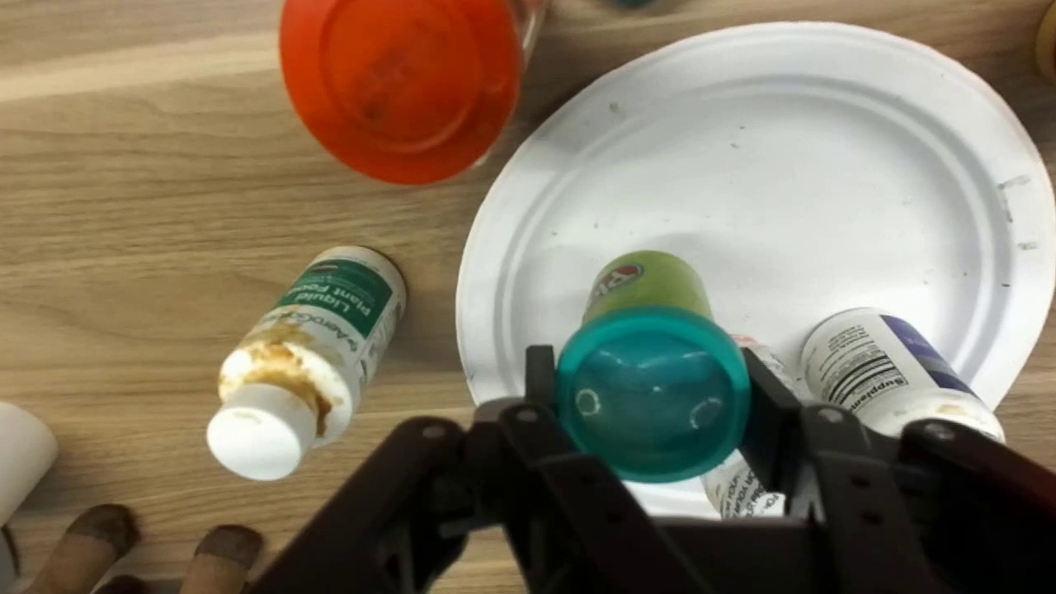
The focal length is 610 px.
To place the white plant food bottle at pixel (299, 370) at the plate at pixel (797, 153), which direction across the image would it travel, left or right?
right

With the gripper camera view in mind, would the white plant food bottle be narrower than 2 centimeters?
no

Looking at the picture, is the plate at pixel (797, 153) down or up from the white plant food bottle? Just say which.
up

